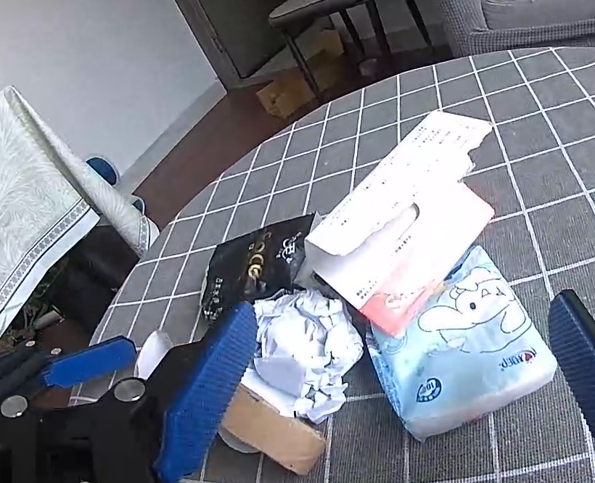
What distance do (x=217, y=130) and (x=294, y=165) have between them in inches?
74.67

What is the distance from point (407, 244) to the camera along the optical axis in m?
0.177

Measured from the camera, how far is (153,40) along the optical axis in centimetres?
210.3

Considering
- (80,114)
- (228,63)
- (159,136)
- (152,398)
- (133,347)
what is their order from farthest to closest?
(228,63) > (159,136) > (80,114) > (133,347) > (152,398)

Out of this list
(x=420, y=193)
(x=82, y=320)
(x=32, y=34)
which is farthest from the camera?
(x=32, y=34)

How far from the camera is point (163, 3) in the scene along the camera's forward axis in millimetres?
2095

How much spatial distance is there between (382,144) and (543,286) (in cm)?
16.5

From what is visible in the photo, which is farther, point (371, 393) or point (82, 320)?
point (82, 320)

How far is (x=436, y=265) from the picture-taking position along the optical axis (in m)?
0.175

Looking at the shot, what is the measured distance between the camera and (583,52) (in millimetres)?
255

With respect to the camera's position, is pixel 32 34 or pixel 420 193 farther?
pixel 32 34

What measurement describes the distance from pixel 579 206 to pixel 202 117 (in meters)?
2.408

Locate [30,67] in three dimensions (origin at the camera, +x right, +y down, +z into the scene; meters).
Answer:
(-1.265, -0.704, 1.658)

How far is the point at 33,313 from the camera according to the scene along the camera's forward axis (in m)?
1.618

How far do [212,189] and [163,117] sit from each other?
2.056 m

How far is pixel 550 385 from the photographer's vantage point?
136 mm

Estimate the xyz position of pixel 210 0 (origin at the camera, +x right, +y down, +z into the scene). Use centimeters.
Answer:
(-56.1, -133.7, 226.3)

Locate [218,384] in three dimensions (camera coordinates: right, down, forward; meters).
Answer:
(-0.019, 0.033, 0.098)

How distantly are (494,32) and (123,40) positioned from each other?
6.047ft

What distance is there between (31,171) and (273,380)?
26.80 inches

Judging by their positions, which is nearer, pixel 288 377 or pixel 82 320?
pixel 288 377

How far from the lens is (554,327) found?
99mm

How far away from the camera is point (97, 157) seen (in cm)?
199.0
